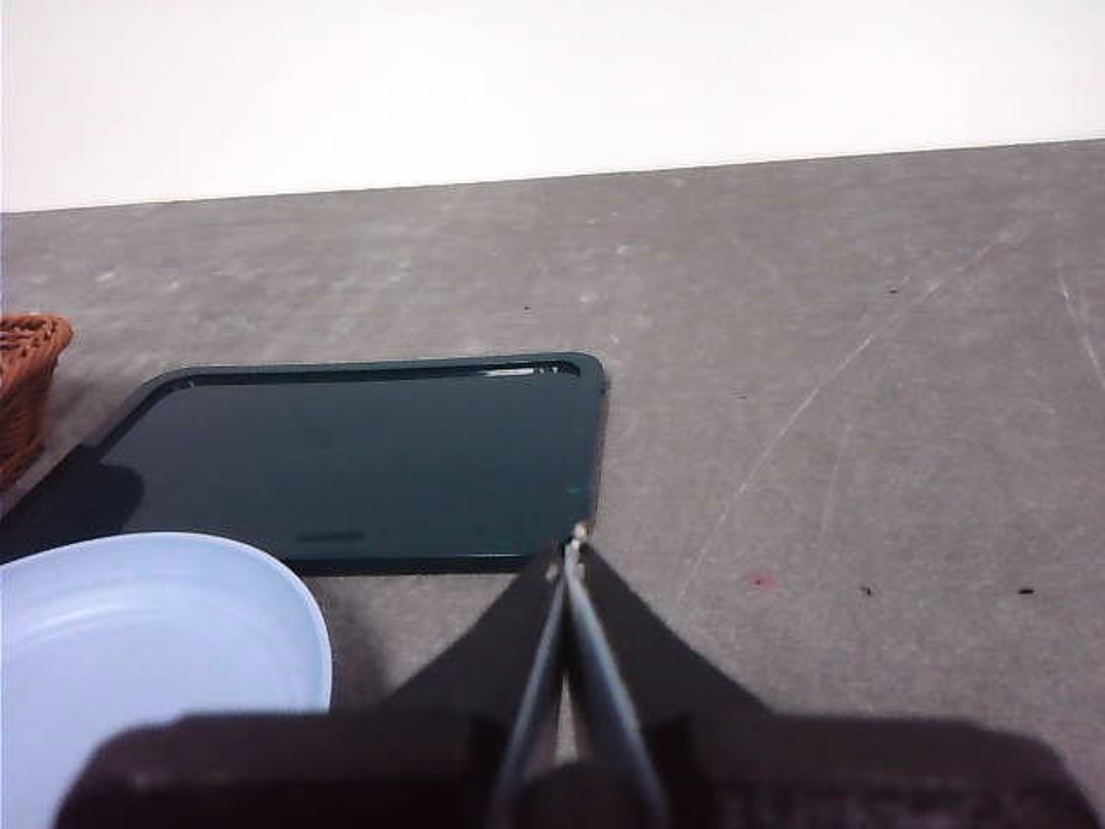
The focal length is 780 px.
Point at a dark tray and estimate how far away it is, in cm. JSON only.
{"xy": [344, 458], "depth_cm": 36.6}
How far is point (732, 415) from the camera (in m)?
0.375
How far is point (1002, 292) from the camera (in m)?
0.449
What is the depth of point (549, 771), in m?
0.106
